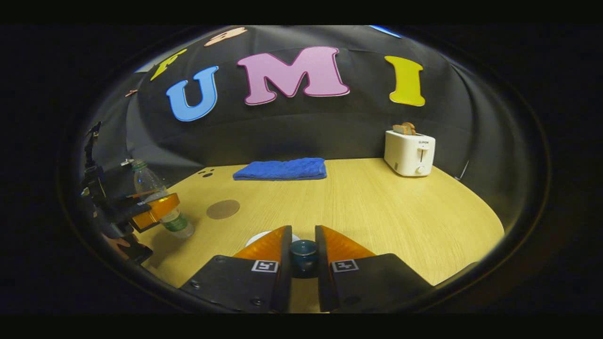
### How far away from the viewer does pixel <330, 81> sit? Round it.
Approximately 14 inches

### distance camera pixel <329, 192>
Round it.
Approximately 14 inches

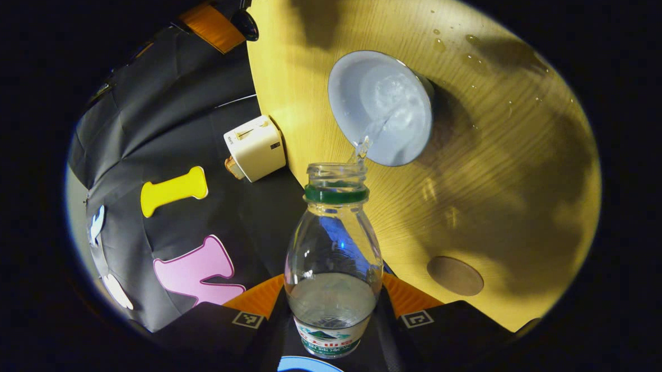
### How far away from the viewer does pixel <202, 109> sit? Round it.
Approximately 26 inches

### distance camera pixel <360, 222>
Round it.
Approximately 4 inches

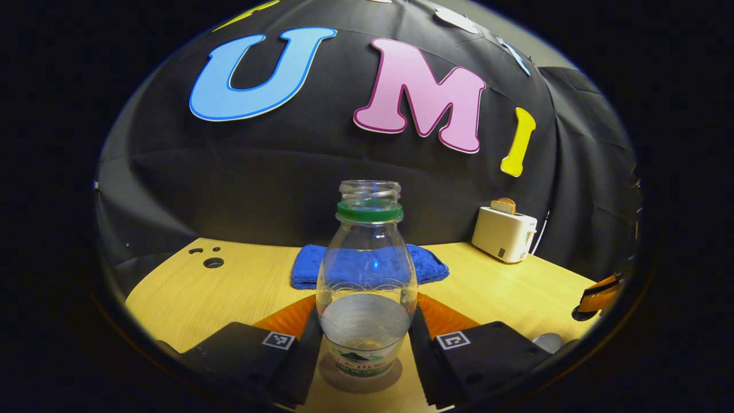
### How far away from the viewer does pixel <260, 174> sit? Round it.
Approximately 13 inches

### distance camera pixel <495, 133>
Round it.
Approximately 17 inches

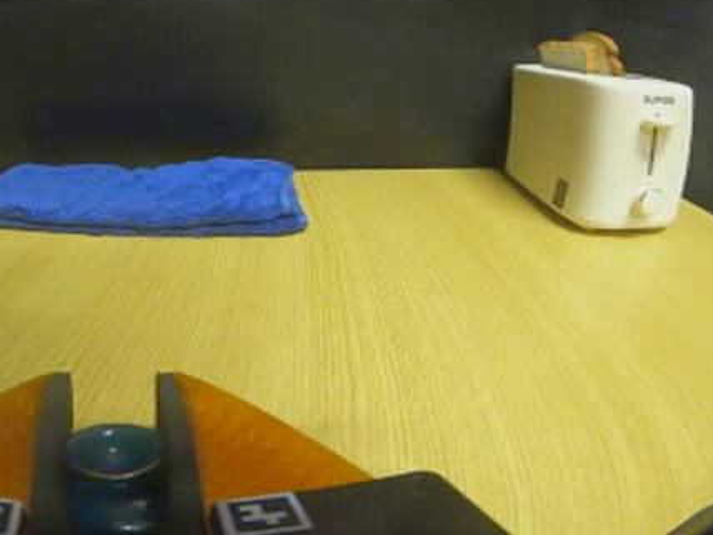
### How far away from the viewer does pixel <393, 195> sit? Round it.
Approximately 20 inches

### distance camera pixel <147, 239>
Round it.
Approximately 15 inches

